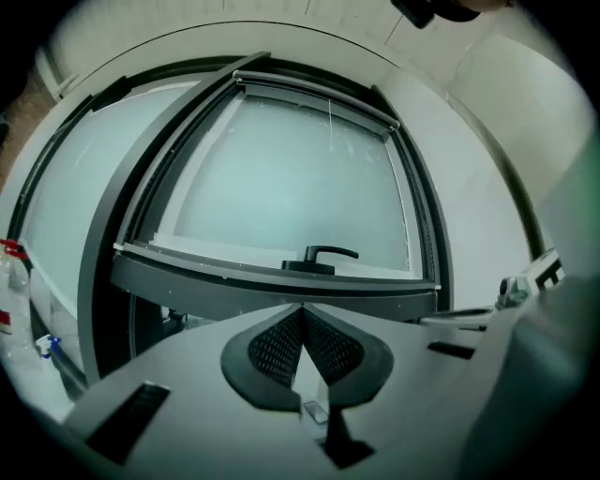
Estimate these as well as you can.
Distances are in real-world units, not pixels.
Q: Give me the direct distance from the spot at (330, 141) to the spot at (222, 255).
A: I'd say 55.3 centimeters.
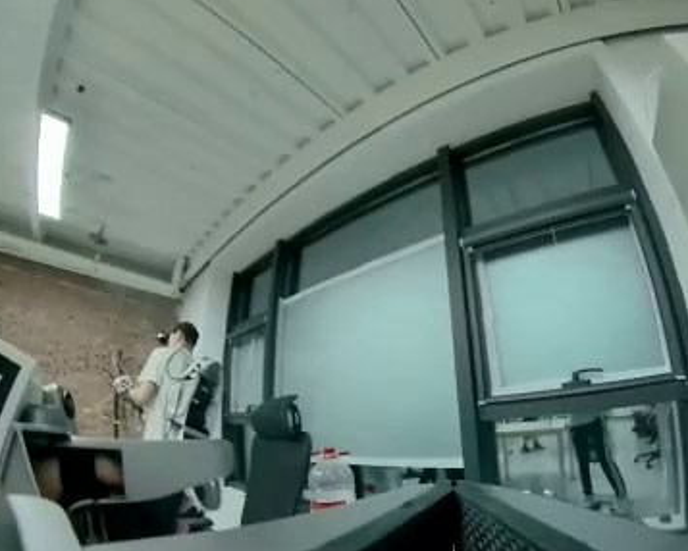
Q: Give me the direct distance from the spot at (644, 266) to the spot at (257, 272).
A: I'd say 304.4 centimeters.
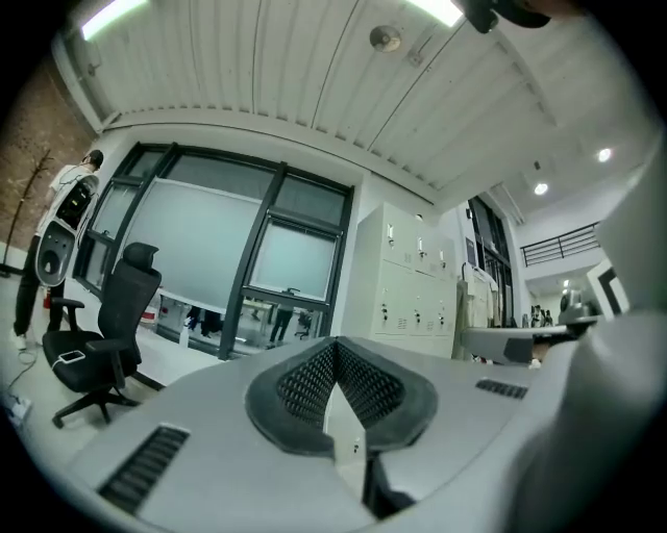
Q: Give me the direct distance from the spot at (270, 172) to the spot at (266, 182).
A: I'd say 17.2 centimeters.
